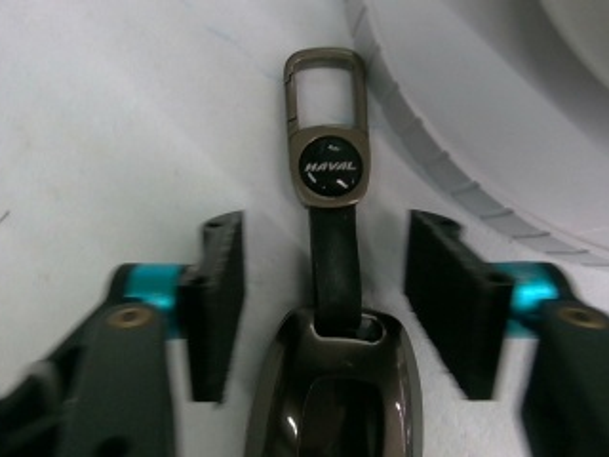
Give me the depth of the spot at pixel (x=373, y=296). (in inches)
It's 4.4 inches away.
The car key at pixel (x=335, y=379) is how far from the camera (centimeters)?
About 9.4 centimeters.
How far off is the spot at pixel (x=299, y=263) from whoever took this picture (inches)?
It's about 4.4 inches away.
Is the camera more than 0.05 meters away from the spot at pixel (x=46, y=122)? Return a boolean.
true
